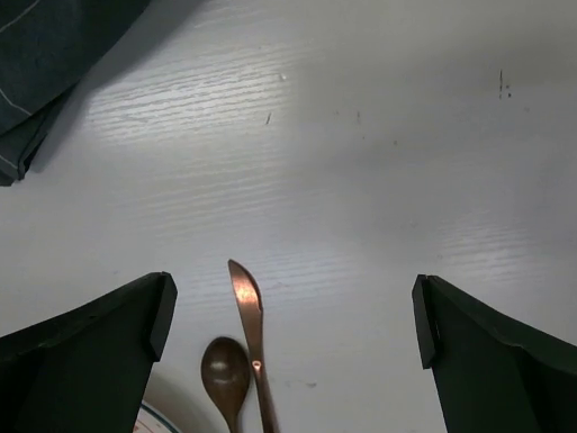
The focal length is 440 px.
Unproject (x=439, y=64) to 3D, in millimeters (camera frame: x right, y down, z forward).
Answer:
(72, -73, 210)

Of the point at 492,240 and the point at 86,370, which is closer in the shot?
the point at 86,370

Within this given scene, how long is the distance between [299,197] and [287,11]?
93 mm

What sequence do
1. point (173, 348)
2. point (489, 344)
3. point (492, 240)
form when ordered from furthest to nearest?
point (173, 348) → point (492, 240) → point (489, 344)

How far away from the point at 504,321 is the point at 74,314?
0.330 feet

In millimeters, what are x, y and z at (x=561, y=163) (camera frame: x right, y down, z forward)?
(139, -27, 217)

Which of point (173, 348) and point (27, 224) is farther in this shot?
point (173, 348)

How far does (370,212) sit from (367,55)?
81 millimetres

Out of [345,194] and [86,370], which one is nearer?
[86,370]

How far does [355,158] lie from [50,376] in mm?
178

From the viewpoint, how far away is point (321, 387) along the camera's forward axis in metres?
0.291

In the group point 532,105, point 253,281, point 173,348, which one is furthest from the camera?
point 173,348

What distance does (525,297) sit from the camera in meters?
0.245

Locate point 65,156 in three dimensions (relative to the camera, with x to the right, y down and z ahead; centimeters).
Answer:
(-12.5, -3.3, 25.4)

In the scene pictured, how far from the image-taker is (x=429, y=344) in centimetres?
13.6

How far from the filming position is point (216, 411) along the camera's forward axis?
312 mm

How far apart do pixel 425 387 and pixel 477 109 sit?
6.93 inches

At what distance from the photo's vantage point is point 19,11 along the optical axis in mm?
207

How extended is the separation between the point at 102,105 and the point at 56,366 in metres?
0.184

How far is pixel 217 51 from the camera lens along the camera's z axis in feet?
0.728

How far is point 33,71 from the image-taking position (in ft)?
0.701

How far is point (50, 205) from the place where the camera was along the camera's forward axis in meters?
0.267

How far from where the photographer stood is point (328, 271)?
258 millimetres
